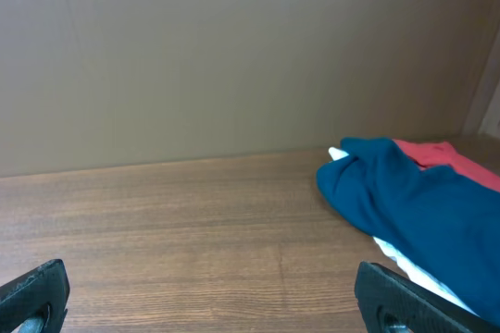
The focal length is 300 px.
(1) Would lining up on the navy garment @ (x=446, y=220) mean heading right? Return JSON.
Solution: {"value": true}
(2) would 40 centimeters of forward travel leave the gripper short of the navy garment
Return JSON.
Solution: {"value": false}
